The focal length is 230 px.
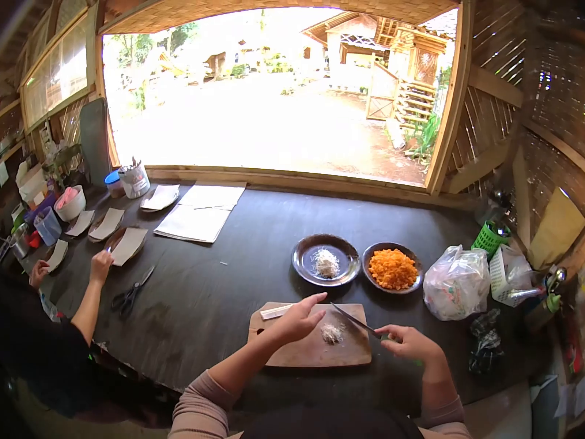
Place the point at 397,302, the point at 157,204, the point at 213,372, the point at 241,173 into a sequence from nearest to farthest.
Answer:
the point at 213,372 < the point at 397,302 < the point at 157,204 < the point at 241,173

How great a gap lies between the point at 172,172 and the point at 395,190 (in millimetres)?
1033

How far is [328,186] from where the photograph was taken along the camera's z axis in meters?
0.91

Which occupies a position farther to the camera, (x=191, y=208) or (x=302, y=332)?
(x=191, y=208)

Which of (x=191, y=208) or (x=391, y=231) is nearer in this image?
(x=391, y=231)

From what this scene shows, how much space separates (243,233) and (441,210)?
824mm

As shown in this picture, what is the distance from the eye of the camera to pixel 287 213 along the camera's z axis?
0.80 m

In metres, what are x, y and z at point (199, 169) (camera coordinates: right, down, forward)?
(-0.425, -0.226, 0.958)

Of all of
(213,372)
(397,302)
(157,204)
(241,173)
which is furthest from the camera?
(241,173)

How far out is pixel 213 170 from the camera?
949mm

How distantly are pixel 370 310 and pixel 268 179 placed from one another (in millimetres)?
640

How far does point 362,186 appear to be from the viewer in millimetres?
892

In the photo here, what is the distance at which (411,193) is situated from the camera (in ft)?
2.80

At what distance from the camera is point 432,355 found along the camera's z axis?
0.30 metres

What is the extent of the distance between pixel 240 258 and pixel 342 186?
50.7 cm

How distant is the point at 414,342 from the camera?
0.34 meters

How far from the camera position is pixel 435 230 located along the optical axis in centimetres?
75.4

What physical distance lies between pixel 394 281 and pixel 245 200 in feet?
1.95

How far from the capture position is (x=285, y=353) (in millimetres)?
422

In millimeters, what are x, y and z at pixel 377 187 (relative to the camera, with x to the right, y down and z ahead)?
(349, -132, 882)

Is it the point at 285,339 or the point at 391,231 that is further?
the point at 391,231

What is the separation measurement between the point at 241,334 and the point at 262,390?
13.9 centimetres

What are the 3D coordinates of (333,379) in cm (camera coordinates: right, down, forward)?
(8.1, 34.0, 38.7)
